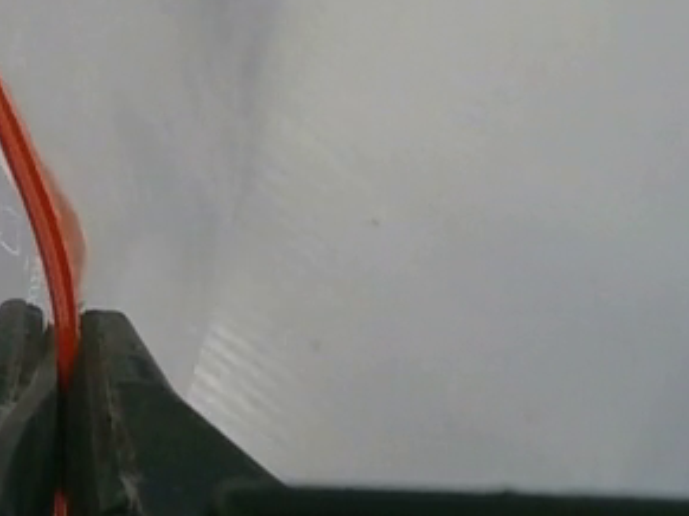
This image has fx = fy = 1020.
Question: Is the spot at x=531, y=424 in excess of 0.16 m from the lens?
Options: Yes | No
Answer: Yes

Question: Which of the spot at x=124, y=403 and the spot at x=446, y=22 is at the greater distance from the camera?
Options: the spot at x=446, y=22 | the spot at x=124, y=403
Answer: the spot at x=446, y=22

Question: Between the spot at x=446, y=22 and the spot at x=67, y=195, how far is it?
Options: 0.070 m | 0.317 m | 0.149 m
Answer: 0.149 m

